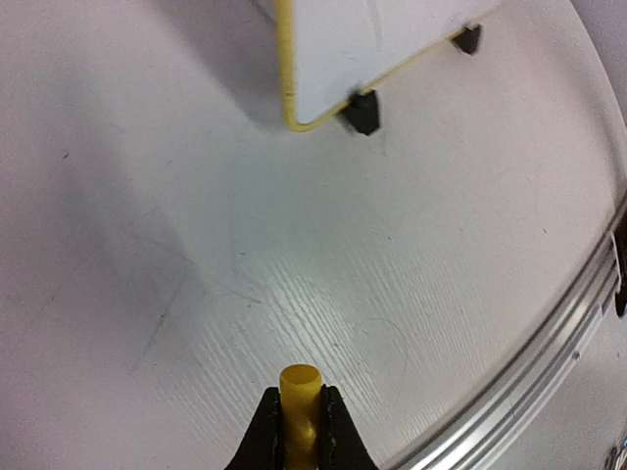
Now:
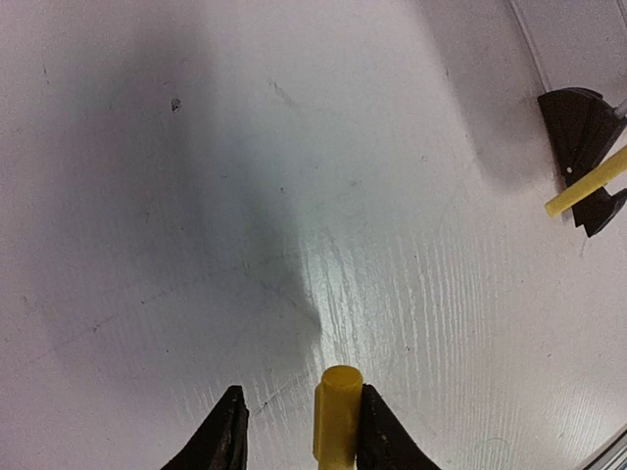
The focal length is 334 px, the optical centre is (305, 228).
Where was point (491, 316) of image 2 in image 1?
[305, 217]
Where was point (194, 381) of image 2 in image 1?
[116, 315]
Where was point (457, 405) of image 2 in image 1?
[312, 293]
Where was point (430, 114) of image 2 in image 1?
[207, 104]
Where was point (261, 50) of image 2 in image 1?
[100, 109]
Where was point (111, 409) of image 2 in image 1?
[74, 359]
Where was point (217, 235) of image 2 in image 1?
[102, 218]
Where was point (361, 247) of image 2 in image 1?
[184, 197]
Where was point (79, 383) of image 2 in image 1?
[52, 346]
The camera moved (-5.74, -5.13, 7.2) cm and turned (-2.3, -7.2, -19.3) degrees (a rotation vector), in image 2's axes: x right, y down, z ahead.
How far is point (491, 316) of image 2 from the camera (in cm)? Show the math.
Match in image 1: (305, 217)
Lens distortion: too large to triangulate
Estimated depth ~ 13.6 cm
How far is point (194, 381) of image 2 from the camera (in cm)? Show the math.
Match in image 1: (116, 315)
Lens distortion: too large to triangulate
Estimated depth ~ 11.7 cm
